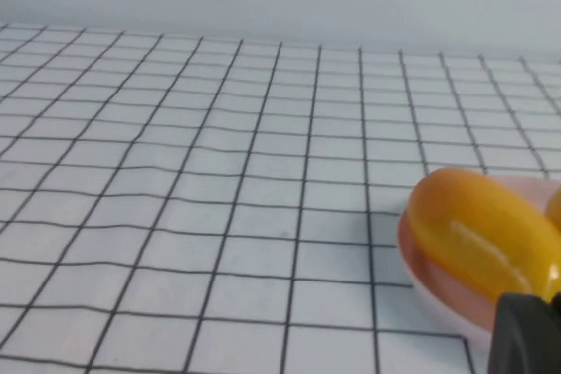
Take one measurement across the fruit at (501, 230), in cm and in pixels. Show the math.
True size ≈ 5.7 cm
Edges: (463, 282), (525, 200)
Apparent size = √((525 - 463)² + (282 - 200)²) = 103 px
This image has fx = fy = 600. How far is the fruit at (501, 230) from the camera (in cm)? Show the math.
Depth = focal length · true size / apparent size = 600 · 5.7 / 103 = 33.2 cm
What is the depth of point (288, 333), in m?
0.32
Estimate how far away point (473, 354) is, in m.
0.31
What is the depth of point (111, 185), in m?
0.45
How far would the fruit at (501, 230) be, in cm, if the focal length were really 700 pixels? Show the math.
Depth = focal length · true size / apparent size = 700 · 5.7 / 103 = 38.7 cm
